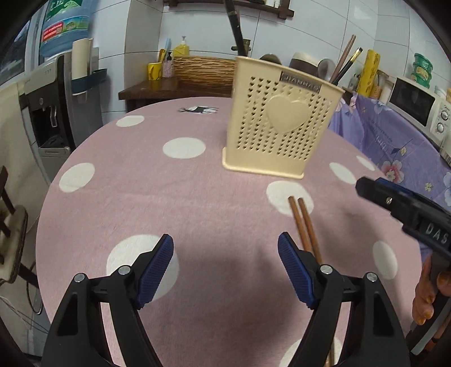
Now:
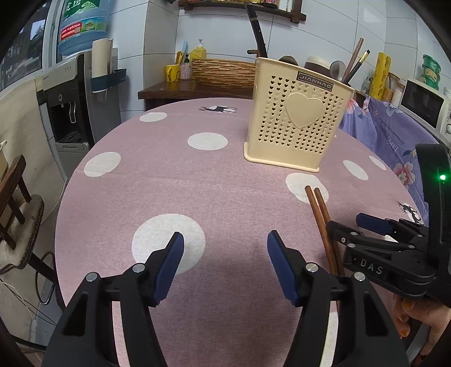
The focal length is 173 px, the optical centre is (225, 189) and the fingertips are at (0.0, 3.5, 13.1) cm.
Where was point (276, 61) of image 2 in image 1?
[257, 61]
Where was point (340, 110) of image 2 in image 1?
[328, 113]
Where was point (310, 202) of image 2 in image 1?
[293, 215]
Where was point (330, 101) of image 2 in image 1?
[317, 104]
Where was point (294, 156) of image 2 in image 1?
[277, 163]
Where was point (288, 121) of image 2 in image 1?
[269, 126]
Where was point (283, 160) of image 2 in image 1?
[264, 167]
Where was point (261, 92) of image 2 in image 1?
[239, 96]
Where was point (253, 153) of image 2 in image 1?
[231, 161]
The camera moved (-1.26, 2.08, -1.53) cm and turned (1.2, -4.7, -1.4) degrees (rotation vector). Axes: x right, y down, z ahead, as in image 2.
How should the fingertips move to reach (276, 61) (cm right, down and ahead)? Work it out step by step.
In image 1: (257, 61)
Lens distortion: too large to triangulate
Estimated depth ~ 15.4 cm
Right of the camera ~ 5.9 cm
Down from the camera ~ -14.8 cm
Offset = (right, down, depth) - fingertips = (5.9, -14.8, 15.4) - (0.0, 3.5, 13.1) = (5.9, -18.3, 2.3) cm
Would closing now pinch that exact spot? no
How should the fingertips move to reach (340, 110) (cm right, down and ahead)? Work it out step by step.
In image 1: (328, 113)
Lens distortion: too large to triangulate
Estimated depth ~ 18.3 cm
Right of the camera ~ 16.0 cm
Down from the camera ~ -11.0 cm
Offset = (right, down, depth) - fingertips = (16.0, -11.0, 18.3) - (0.0, 3.5, 13.1) = (16.0, -14.5, 5.2) cm
Would closing now pinch that exact spot? no
